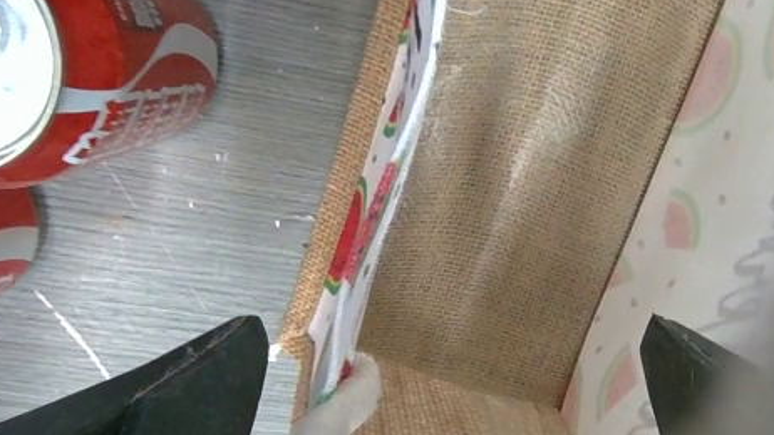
Which direction, left or right, aligns the end effector with the can @ (77, 54)?
=> left
What is the projected distance from the fingertips to the can @ (77, 54) along the approach direction, in cm? Number only.
=> 4.2
